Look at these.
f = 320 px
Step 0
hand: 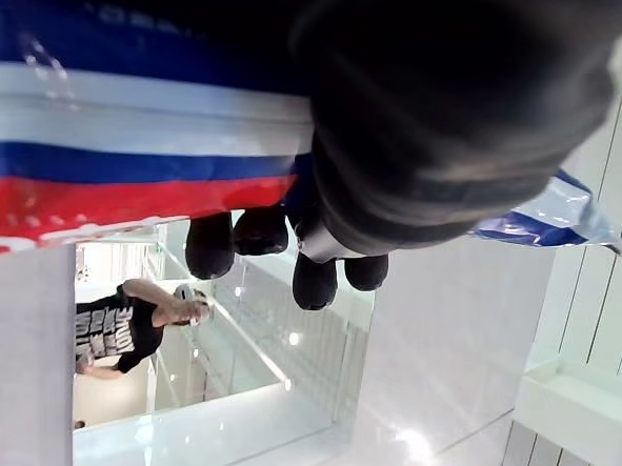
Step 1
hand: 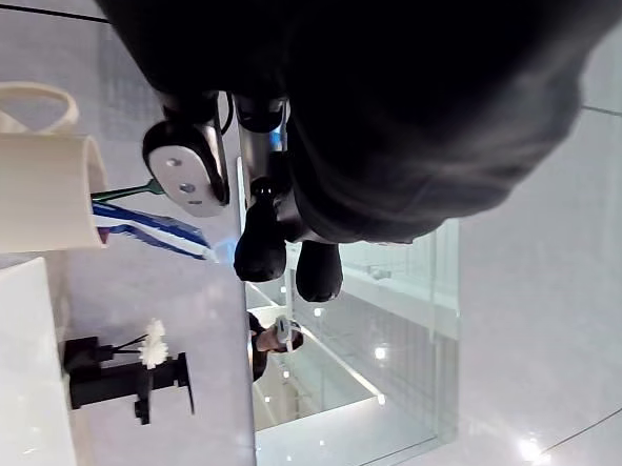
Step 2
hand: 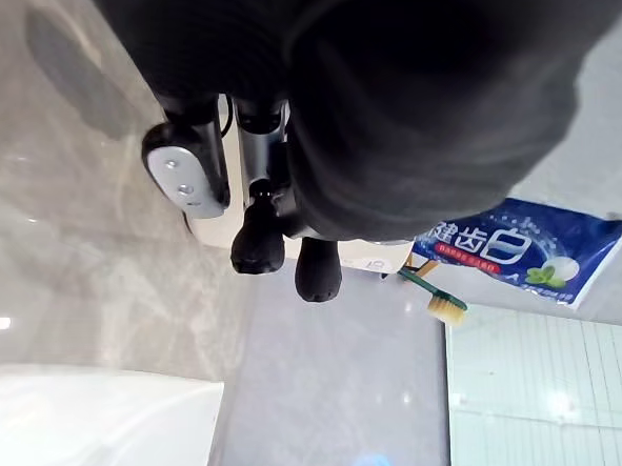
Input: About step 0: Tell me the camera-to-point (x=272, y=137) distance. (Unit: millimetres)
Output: 76
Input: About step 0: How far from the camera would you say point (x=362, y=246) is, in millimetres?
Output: 91
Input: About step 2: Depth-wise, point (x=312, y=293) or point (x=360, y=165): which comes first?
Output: point (x=360, y=165)
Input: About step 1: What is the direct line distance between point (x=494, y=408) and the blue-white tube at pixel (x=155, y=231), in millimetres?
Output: 1221
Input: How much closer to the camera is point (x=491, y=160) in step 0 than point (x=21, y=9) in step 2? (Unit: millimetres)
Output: 20
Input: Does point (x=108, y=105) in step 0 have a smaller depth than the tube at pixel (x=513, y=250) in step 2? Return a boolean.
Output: true
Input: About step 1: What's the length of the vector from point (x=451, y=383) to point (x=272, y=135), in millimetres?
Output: 1099
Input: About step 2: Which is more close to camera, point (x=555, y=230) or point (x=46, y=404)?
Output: point (x=46, y=404)
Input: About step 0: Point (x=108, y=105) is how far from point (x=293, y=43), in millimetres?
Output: 37
